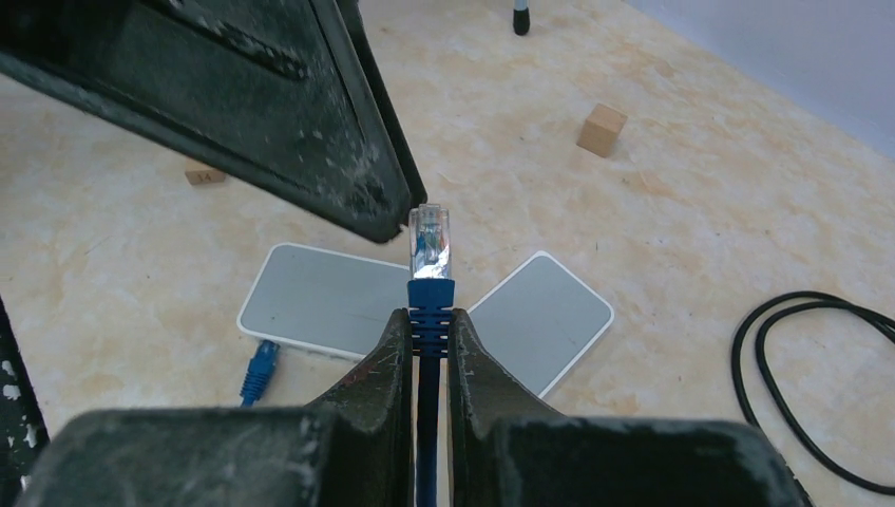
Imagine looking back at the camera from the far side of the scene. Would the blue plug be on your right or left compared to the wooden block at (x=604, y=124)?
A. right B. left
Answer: A
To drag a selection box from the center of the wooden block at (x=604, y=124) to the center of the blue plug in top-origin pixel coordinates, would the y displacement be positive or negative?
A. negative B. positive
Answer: B
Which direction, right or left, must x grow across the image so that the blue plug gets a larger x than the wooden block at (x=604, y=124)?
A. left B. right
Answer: A
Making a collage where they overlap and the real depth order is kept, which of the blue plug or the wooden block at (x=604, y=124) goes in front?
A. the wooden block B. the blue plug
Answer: B
